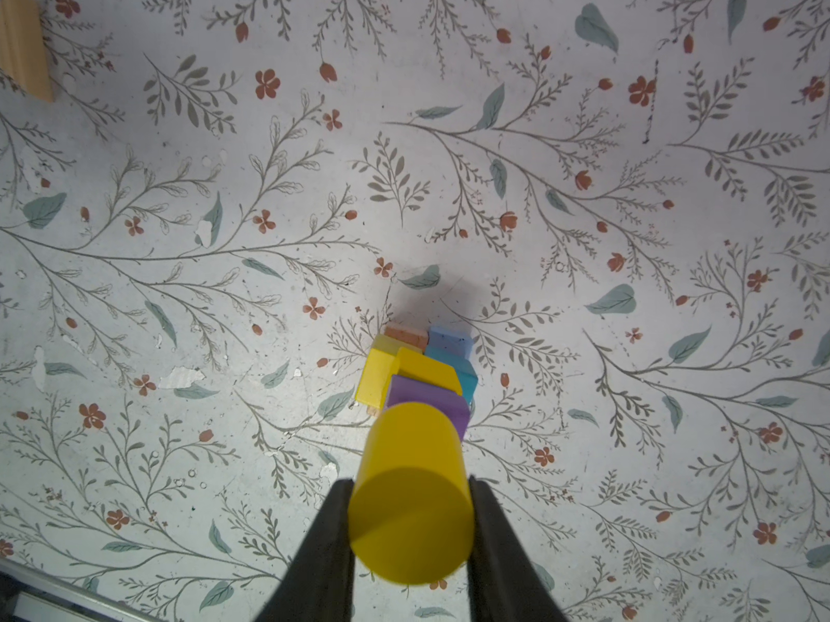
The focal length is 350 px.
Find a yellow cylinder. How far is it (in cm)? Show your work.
Location: (410, 504)
Edge pixels: (351, 498), (468, 488)
Size in pixels = √((468 − 351)² + (498 − 488)²) = 117 px
Real size ≈ 2.7 cm
Depth = focal length × real size ÷ size in pixels = 350 × 2.7 ÷ 117 = 8.1 cm
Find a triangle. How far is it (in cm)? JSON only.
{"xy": [8, 40], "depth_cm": 20.3}
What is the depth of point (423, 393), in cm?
12.7
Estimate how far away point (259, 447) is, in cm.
25.3
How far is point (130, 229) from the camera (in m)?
0.232
